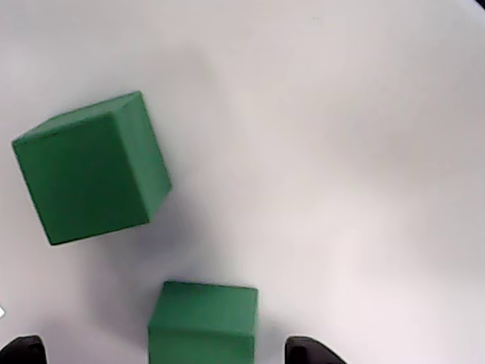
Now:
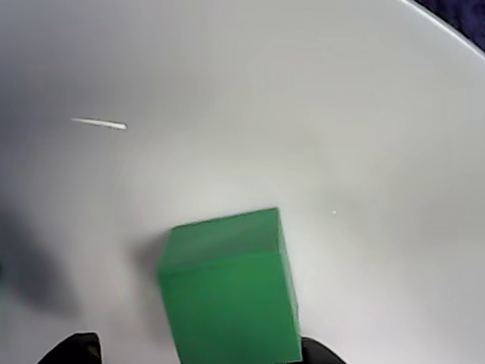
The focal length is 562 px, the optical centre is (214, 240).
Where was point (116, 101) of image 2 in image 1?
out of view
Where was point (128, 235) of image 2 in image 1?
[15, 131]
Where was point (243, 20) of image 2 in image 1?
out of view
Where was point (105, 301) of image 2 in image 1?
[17, 197]
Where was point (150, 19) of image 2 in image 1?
out of view
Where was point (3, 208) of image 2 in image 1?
out of view
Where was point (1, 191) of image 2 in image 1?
out of view
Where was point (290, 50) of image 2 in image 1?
out of view
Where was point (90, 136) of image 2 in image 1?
out of view
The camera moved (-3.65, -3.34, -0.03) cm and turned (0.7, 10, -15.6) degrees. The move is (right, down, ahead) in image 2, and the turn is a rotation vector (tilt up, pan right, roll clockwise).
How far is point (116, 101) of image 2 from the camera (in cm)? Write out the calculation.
Match in image 1: out of view, so can't triangulate
Depth ≈ 9.2 cm
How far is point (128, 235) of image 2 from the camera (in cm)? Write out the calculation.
Match in image 1: (15, 131)
Lens distortion: too large to triangulate
Depth ≈ 10.1 cm
